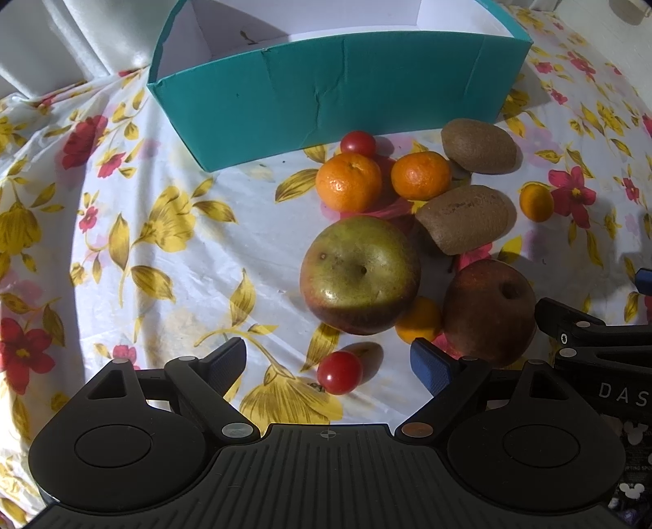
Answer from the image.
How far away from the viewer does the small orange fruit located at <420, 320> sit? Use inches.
6.9 inches
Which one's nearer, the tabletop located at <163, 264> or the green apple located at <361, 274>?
the green apple
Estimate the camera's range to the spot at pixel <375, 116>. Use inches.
8.6 inches
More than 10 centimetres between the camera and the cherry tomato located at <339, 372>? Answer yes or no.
yes
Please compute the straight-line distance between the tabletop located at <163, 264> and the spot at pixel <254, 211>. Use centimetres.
8.7 centimetres
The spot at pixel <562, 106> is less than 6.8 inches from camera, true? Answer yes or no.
no
